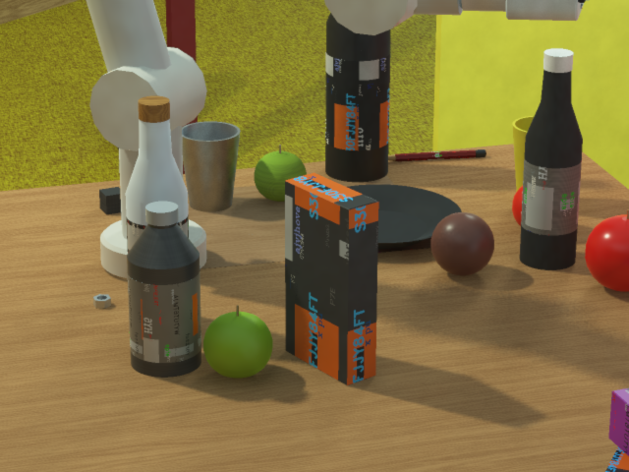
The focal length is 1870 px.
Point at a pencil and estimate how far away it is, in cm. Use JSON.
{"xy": [437, 155], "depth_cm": 230.5}
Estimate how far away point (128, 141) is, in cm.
190.7
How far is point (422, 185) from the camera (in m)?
2.227
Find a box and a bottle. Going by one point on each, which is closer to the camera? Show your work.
Box: at (331, 277), depth ≈ 171.5 cm
Bottle: at (551, 171), depth ≈ 194.8 cm
Depths: 171.5 < 194.8
Closer to the camera: box
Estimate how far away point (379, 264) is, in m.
2.004
